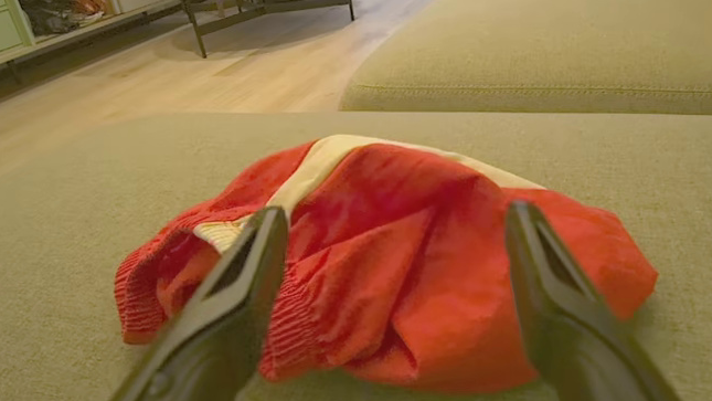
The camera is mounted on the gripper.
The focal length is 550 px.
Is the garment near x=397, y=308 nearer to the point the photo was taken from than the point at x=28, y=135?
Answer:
yes
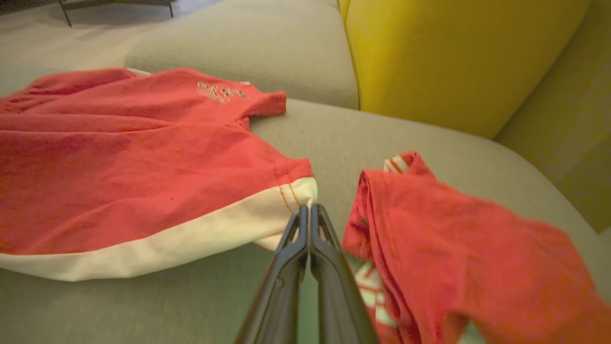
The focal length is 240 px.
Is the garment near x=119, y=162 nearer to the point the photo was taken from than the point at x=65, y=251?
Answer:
no
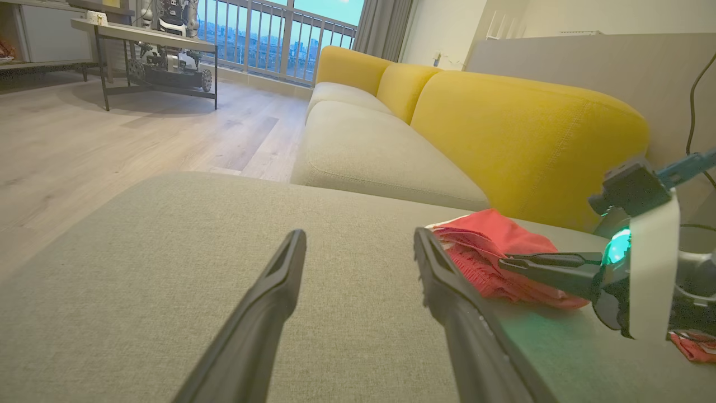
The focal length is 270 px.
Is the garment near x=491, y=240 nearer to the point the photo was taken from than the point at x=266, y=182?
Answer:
yes
